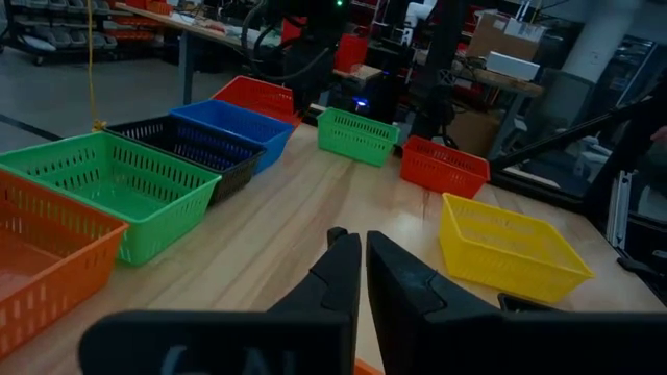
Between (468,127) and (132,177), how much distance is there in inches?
98.99

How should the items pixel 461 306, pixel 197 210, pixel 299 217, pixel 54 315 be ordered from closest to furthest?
pixel 461 306 < pixel 54 315 < pixel 197 210 < pixel 299 217

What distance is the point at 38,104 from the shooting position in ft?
8.388

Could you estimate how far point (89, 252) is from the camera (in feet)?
0.760

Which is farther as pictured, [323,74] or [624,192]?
[624,192]

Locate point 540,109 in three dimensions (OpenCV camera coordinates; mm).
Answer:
(1737, -692, 2841)

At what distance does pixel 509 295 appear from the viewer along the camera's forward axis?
15.34 inches

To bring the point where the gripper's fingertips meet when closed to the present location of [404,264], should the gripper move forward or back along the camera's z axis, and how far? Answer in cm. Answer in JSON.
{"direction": "back", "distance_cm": 3.0}

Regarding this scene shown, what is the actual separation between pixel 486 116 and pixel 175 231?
102.00 inches

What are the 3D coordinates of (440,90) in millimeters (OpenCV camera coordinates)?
(201, -195, 647)

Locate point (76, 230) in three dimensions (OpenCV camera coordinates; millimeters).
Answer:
(-207, 31, 267)

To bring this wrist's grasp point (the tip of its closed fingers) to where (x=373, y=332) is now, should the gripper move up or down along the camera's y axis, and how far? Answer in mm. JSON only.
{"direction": "down", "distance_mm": 101}

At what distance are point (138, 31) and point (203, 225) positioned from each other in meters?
4.569

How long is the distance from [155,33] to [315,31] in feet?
14.813

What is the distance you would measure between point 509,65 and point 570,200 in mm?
1709

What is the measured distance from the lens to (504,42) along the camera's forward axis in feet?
8.252

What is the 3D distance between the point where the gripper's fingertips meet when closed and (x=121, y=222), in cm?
22.4

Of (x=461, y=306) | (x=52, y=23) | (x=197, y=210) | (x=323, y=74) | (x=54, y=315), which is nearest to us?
(x=461, y=306)

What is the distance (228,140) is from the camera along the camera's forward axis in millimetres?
454

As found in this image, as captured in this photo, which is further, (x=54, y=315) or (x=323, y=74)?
(x=323, y=74)

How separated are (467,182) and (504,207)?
0.106 m

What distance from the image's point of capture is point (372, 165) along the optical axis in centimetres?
65.6

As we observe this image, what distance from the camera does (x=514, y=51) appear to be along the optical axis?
8.254ft

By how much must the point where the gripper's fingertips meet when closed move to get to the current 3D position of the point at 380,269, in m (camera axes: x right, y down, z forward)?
(0.001, 0.000, -0.025)

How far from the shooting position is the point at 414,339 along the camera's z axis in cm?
6.4

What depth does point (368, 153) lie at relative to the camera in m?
0.649
